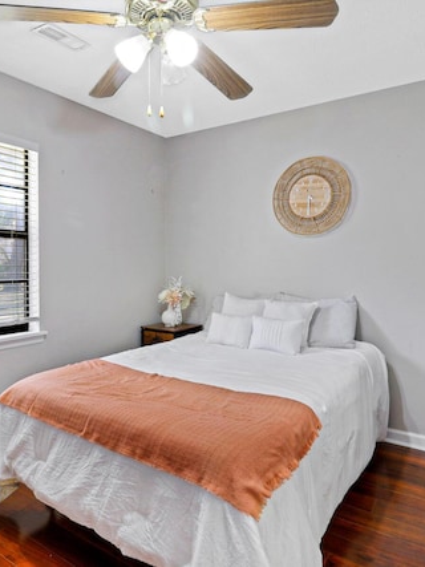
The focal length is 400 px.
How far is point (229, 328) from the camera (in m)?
3.156
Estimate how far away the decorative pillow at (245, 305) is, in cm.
340.3
